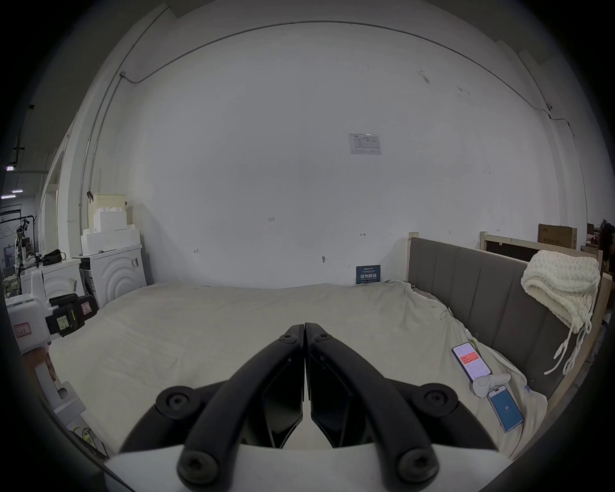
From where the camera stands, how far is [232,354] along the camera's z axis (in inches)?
20.31

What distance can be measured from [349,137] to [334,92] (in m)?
0.425

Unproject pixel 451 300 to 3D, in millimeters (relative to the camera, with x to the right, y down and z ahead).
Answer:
(627, 235, 610)

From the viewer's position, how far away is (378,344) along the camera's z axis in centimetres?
54.1

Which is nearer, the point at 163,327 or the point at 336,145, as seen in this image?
the point at 163,327

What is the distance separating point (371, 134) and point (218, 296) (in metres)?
1.501

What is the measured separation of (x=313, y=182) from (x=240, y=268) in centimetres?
78.9

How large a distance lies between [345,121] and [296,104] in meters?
0.380

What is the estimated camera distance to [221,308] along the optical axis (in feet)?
2.804

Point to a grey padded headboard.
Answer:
(482,292)

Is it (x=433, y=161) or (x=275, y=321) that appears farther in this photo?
(x=433, y=161)

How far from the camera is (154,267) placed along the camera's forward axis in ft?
4.283

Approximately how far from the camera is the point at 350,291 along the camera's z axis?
3.439ft

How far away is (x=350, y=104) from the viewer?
1.057 metres

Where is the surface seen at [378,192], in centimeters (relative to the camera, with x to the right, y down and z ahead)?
(47.9, -36.3, 114.3)

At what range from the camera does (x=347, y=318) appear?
0.741 meters

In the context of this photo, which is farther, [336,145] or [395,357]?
[336,145]

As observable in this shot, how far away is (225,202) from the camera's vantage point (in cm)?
119.8
